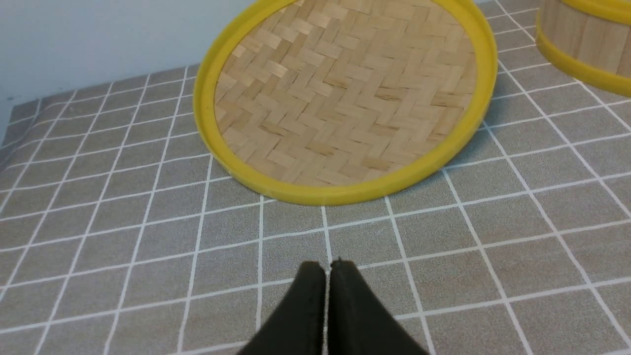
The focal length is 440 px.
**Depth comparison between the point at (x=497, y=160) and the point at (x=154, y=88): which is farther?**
The point at (x=154, y=88)

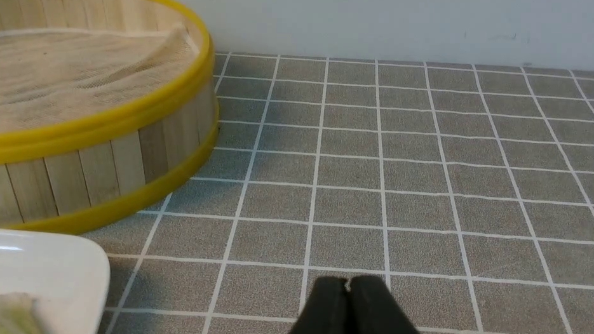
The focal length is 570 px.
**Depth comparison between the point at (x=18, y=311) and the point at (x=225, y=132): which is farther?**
The point at (x=225, y=132)

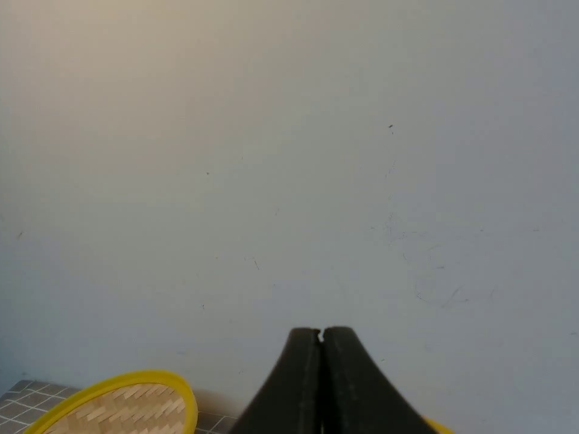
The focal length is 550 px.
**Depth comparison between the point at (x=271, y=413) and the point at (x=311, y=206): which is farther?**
The point at (x=311, y=206)

